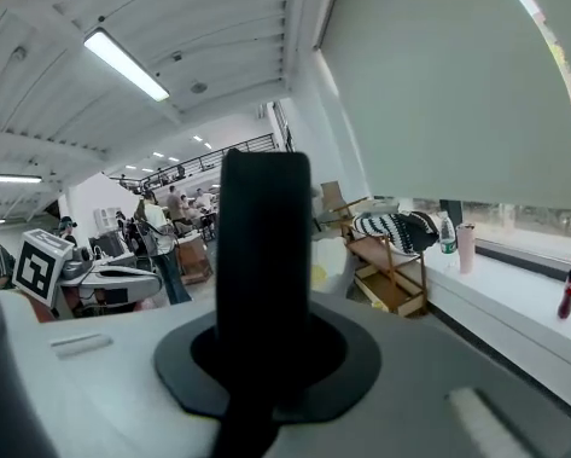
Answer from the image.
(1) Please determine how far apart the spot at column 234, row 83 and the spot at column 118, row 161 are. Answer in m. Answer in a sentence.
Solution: The 3D distance between the spot at column 234, row 83 and the spot at column 118, row 161 comes to 2.85 m.
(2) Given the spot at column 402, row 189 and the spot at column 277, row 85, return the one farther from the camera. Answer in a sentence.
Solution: Of the spot at column 402, row 189 and the spot at column 277, row 85, the one farther from the camera is the spot at column 277, row 85.
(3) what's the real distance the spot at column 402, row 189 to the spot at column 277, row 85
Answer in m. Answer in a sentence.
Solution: Taking depth into account, the spot at column 402, row 189 and the spot at column 277, row 85 are 2.76 m apart.
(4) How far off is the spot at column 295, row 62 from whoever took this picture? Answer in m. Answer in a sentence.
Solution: Relative to the camera, the spot at column 295, row 62 sits at a depth of 1.89 m.
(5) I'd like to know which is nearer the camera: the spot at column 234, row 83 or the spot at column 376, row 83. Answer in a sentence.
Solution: Of the two, the spot at column 234, row 83 and the spot at column 376, row 83, the one nearest the camera is the spot at column 376, row 83.
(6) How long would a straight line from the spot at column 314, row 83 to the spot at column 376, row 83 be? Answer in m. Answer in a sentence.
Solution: Taking depth into account, the spot at column 314, row 83 and the spot at column 376, row 83 are 0.90 m apart.
